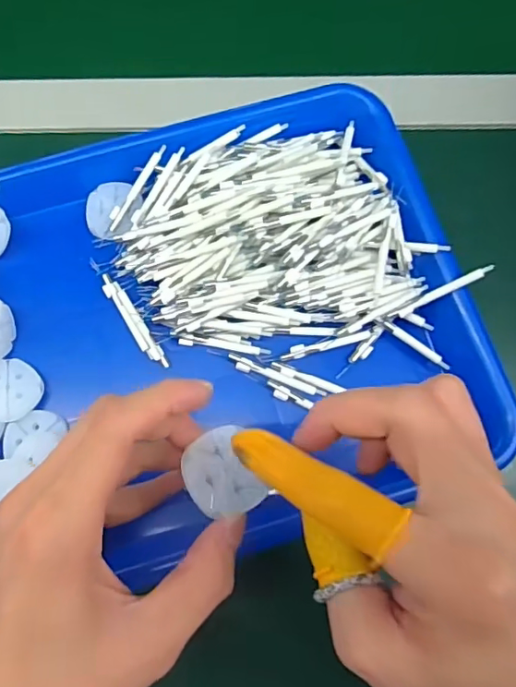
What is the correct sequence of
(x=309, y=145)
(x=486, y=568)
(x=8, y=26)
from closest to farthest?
(x=486, y=568) < (x=309, y=145) < (x=8, y=26)

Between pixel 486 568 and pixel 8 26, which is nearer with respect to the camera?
pixel 486 568

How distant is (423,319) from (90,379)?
0.652 feet

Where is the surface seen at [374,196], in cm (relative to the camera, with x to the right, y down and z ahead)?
(6.8, -8.9, 33.8)

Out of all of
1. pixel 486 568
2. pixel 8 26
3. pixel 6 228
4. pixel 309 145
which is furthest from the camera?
pixel 8 26

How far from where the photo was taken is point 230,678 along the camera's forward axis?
12.42 inches

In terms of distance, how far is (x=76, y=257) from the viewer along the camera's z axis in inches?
12.35

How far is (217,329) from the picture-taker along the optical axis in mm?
308

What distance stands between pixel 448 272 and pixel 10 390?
10.09 inches

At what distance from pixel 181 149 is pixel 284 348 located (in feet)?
0.44

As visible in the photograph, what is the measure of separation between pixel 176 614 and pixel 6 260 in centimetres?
22.7

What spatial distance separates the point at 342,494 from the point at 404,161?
233mm

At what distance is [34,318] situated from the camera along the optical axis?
30.6 centimetres

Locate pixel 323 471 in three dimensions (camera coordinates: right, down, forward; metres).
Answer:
(0.021, 0.044, 0.186)

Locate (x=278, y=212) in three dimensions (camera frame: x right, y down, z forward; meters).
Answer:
(0.010, -0.075, 0.309)

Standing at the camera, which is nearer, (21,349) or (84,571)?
(84,571)

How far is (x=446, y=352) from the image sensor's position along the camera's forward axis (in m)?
0.33

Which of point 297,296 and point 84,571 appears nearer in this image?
point 84,571

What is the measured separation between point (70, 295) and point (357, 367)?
0.585ft

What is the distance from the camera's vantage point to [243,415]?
31.0cm

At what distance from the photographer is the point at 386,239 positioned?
0.32 metres

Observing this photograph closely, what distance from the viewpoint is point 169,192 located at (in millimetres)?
313

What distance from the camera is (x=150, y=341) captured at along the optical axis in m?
0.30
